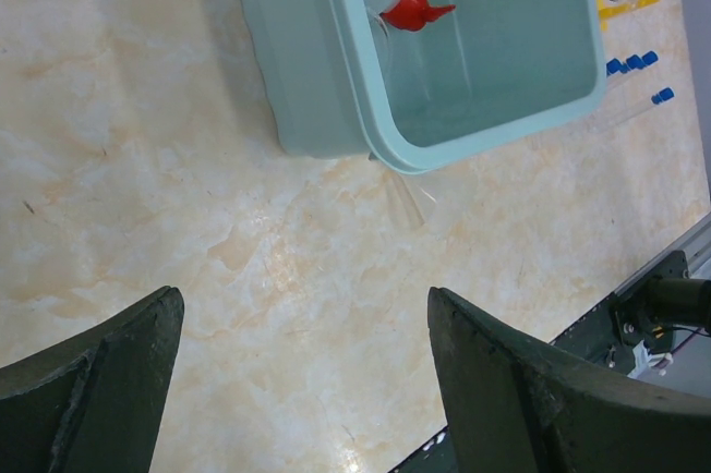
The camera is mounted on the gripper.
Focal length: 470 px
**If we only count the gripper's forward direction, how far is the red spout at (x=412, y=13) from the fingertips in centimetres? No need to be exact.**
30 cm

**If we only count the gripper's forward direction, how far is the teal bin at (x=422, y=97) from the fingertips in centimetres? No need to be exact.**
29 cm

**Is the gripper more to the left than the teal bin at (x=422, y=97) is?**
yes

